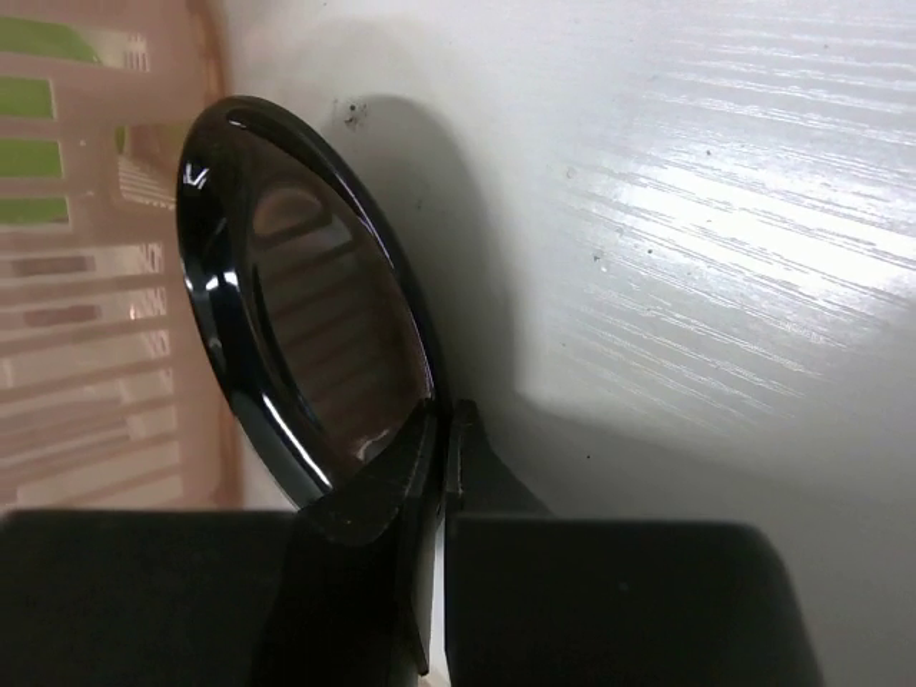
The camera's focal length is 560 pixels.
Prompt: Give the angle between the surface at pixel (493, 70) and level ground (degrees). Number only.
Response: 0

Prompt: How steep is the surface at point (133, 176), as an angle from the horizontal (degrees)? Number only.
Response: 77

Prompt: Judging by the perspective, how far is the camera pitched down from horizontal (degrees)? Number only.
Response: 36

